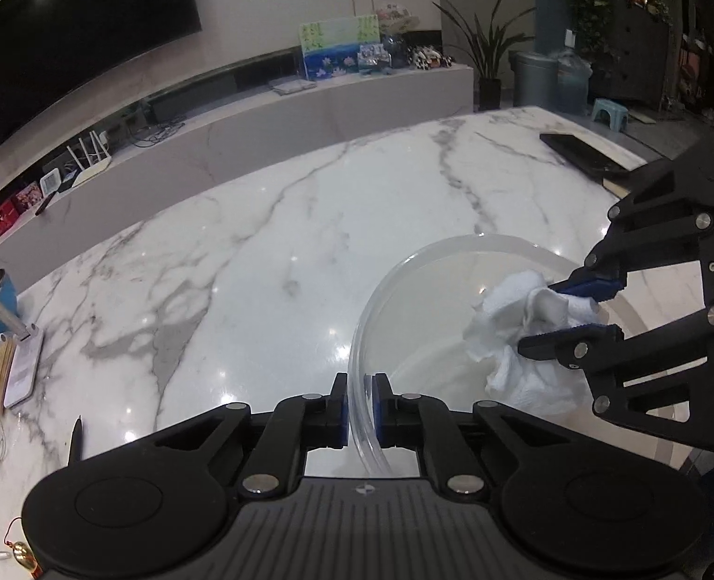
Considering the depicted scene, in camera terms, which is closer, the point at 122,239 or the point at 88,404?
the point at 88,404

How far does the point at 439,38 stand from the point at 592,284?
1883mm

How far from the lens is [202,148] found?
118.3 cm

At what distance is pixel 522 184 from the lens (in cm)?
37.9

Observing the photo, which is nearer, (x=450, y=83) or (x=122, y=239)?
(x=122, y=239)

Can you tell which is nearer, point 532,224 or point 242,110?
point 532,224

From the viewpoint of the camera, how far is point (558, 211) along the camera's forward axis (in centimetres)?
33.6

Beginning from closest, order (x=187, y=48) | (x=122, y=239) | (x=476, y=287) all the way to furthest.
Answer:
(x=476, y=287)
(x=122, y=239)
(x=187, y=48)

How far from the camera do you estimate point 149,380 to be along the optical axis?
9.64 inches

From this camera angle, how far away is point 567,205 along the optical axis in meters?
0.343

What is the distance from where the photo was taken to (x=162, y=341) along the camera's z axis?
0.273 m

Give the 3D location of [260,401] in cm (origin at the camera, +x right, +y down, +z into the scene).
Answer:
(-6.6, 7.6, 22.4)

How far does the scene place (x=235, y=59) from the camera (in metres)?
1.192

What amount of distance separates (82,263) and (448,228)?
49.9cm

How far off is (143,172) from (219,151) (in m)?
0.315

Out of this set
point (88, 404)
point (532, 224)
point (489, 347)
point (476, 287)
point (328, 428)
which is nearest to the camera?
point (328, 428)

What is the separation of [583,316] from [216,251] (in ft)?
1.110

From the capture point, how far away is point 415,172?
0.420 m

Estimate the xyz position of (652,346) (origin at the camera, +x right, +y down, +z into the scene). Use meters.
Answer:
(0.100, 0.018, 0.085)

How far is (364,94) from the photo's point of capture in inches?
51.43

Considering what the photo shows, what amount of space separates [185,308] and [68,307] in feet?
0.688

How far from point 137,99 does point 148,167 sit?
366 mm

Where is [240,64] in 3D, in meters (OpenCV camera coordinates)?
(-0.513, -0.990, 1.235)
